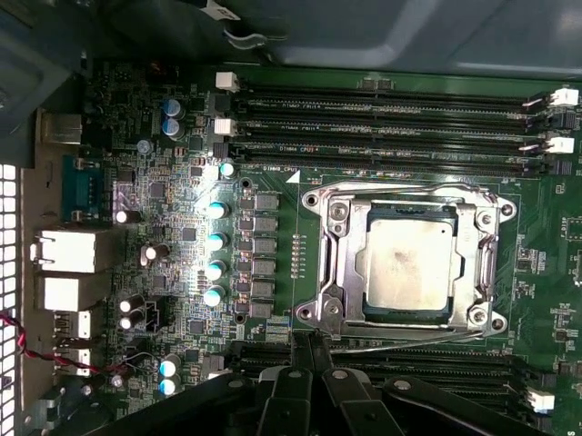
Operator: How much distance lies between the green motherboard at pixel [174, 227] and pixel [456, 294], point to point?
Robot: 13.8 cm
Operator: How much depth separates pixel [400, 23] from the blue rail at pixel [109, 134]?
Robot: The camera can't see the blue rail from here.
